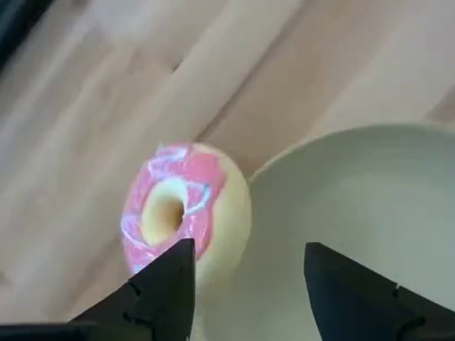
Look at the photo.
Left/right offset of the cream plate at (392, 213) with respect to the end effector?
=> right 8.4 centimeters
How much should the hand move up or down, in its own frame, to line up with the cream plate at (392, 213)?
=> down 2.0 centimeters
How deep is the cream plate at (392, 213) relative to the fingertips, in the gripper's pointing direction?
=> roughly 8.2 centimeters
